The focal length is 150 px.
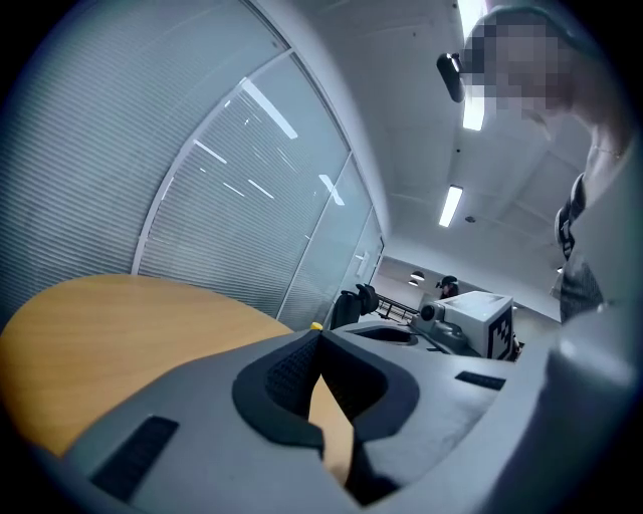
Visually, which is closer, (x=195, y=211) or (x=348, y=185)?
(x=195, y=211)

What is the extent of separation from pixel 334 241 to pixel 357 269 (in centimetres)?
110.4

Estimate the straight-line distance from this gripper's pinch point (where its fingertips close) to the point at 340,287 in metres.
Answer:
2.22

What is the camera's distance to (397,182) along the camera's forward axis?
2789 millimetres

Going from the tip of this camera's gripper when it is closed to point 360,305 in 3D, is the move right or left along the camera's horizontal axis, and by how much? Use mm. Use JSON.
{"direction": "right", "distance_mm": 201}

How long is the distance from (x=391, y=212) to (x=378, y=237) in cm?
75.2

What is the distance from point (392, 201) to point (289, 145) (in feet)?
9.44

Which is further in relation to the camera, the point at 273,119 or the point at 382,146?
the point at 382,146

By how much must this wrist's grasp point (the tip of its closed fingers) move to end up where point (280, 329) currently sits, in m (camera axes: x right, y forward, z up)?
(-0.209, 0.595, -0.308)

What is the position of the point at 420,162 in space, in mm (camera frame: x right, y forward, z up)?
(1714, 2095, 1655)

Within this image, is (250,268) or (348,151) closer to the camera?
(250,268)

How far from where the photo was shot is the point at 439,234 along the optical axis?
3.35 m

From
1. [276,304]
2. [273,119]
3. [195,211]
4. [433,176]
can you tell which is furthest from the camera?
[433,176]

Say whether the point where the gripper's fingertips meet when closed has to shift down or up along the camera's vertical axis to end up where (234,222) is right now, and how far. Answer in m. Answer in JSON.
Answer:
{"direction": "up", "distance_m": 0.261}

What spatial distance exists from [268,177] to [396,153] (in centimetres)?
245.1

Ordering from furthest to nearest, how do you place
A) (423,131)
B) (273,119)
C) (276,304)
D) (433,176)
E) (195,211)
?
1. (433,176)
2. (423,131)
3. (276,304)
4. (273,119)
5. (195,211)

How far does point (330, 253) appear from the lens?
68.32 inches

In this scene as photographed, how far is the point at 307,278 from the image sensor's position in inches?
60.86

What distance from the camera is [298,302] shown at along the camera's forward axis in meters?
1.55

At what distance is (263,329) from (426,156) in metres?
3.11

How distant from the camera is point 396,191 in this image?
3041 millimetres

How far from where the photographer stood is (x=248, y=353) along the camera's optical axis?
7.0cm

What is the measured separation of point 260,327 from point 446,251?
14.367 feet

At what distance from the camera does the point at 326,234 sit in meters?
1.56

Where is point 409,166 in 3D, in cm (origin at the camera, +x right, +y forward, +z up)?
(160.1, 228.7, 166.6)

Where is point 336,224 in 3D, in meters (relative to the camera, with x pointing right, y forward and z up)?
(0.166, 1.652, 0.370)

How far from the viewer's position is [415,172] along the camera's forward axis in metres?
2.35
